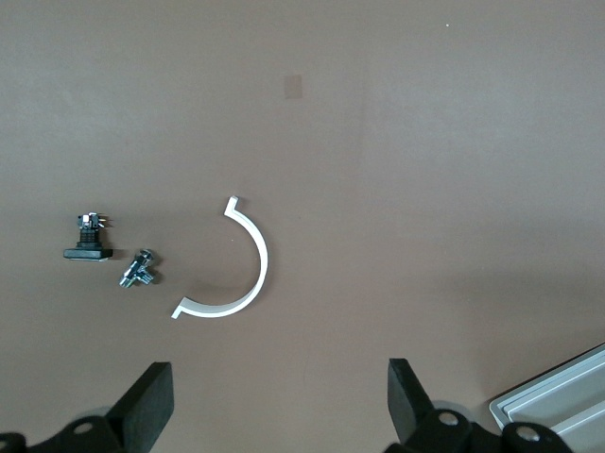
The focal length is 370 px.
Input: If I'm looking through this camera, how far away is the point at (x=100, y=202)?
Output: 49.9cm
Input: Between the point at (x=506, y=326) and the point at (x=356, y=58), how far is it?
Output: 45.0cm
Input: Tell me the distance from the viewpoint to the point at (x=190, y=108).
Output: 47.5cm
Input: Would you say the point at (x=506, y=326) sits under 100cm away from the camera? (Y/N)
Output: Y
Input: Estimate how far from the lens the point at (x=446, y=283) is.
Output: 54.0cm
